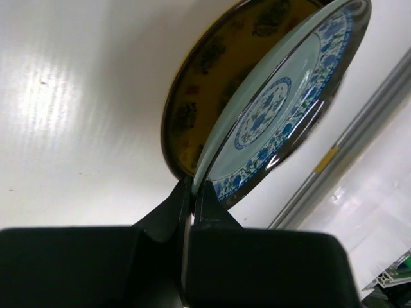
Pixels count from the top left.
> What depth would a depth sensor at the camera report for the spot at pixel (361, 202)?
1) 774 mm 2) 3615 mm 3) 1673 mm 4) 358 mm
4
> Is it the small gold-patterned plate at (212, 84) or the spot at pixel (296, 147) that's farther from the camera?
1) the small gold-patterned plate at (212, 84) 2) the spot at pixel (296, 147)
2
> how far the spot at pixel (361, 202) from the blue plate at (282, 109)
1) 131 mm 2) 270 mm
2
